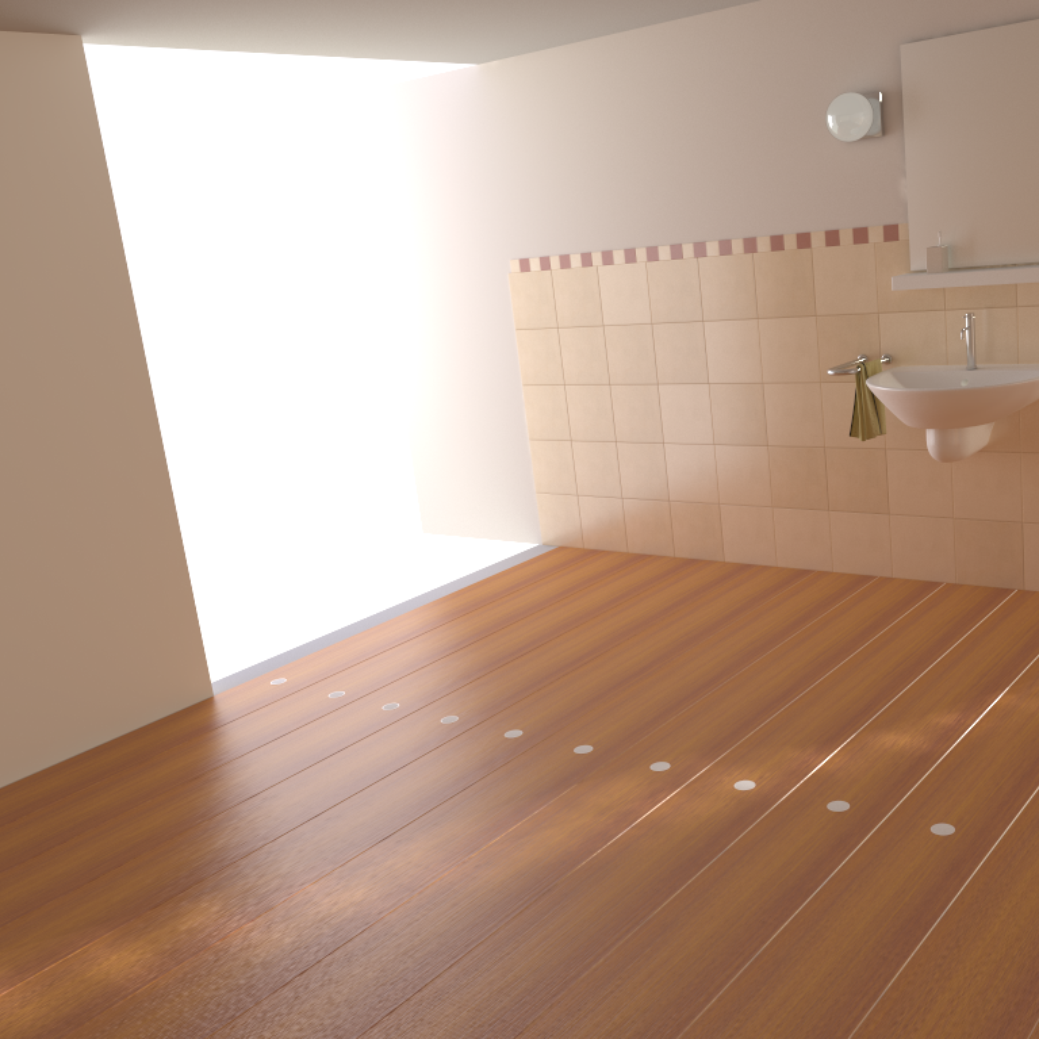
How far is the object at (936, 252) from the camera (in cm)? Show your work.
Endpoints: (937, 233), (938, 273)
Physical size ≈ 14.6 cm
Size in pixels = √((938 − 937)² + (273 − 233)²) = 40 px
Focal length ≈ 1200 px
Distance = focal length × physical size / size in pixels = 1200 × 14.6 / 40 = 438.0 cm
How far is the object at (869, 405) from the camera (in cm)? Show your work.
Endpoints: (865, 361), (867, 440)
Physical size ≈ 29.9 cm
Size in pixels = √((867 − 865)² + (440 − 361)²) = 79 px
Distance = focal length × physical size / size in pixels = 1200 × 29.9 / 79 = 454.2 cm
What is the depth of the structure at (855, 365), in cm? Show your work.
Endpoints: (827, 372), (890, 355)
Physical size ≈ 25.0 cm
Size in pixels = √((890 − 827)² + (372 − 355)²) = 65 px
Distance = focal length × physical size / size in pixels = 1200 × 25.0 / 65 = 461.5 cm
